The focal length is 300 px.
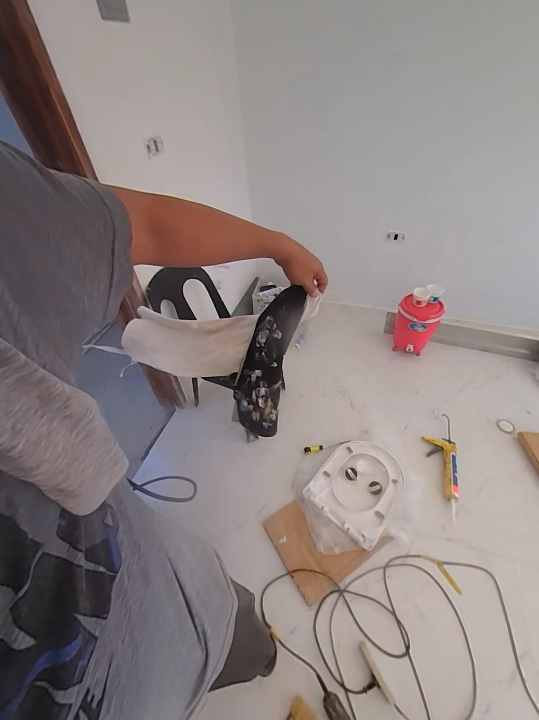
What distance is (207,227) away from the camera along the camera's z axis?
41.7 cm

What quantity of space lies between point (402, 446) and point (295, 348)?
834mm

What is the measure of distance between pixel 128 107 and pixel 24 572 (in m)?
1.38

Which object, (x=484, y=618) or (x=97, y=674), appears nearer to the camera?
(x=97, y=674)

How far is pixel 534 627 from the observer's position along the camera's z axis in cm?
101.2

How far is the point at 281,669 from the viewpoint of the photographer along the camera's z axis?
37.31 inches

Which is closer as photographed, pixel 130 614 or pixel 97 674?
pixel 97 674

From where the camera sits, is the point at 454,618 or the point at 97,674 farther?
the point at 454,618

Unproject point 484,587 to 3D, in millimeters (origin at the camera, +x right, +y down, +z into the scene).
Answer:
(780, 823, 1087)

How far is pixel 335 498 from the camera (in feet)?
4.23

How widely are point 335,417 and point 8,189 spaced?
1.55m

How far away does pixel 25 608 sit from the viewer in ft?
0.59

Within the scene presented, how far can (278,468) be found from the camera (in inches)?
55.99

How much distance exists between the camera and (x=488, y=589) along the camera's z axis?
1.08 metres

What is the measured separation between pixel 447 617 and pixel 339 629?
1.238ft

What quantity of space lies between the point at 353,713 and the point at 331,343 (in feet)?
5.29

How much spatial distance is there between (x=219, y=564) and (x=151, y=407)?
1387 millimetres

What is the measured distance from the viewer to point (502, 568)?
111.3 cm

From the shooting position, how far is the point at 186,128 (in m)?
0.99

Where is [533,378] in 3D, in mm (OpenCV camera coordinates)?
(1555, 107, 1766)

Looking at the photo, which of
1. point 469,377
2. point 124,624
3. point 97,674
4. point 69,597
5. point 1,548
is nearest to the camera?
point 1,548

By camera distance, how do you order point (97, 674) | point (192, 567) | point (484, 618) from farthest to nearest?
point (484, 618) > point (192, 567) > point (97, 674)

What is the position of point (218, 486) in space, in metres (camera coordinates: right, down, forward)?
(-0.237, 0.591, 1.404)
